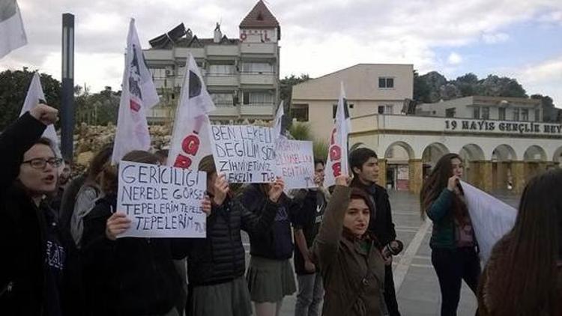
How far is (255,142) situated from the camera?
5168 mm

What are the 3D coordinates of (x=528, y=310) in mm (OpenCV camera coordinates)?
(857, 527, 2006)

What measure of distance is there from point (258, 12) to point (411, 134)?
112ft

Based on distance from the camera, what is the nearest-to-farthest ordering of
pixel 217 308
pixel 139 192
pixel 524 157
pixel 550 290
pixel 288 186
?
1. pixel 550 290
2. pixel 139 192
3. pixel 217 308
4. pixel 288 186
5. pixel 524 157

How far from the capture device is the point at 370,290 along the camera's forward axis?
12.2ft

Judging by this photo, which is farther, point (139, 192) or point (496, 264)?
point (139, 192)

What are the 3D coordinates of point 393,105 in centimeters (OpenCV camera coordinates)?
(1029, -485, 5328)

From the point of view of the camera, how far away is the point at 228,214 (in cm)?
471

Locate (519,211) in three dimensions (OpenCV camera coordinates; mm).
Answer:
(890, 200, 2162)

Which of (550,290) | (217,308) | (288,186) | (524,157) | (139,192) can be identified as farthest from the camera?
(524,157)

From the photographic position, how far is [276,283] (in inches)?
223

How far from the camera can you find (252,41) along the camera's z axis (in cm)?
6538

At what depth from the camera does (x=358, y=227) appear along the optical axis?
12.4ft

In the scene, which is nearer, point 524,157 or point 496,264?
point 496,264

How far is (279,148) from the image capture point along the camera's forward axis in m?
5.95

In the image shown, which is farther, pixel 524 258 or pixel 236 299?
pixel 236 299

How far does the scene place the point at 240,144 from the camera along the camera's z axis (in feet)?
16.3

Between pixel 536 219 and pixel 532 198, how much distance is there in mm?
92

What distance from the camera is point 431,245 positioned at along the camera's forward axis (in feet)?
18.2

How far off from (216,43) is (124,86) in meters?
58.8

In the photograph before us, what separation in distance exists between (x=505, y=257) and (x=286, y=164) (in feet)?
12.7

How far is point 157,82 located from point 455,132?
32026mm

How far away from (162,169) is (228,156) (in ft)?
3.46
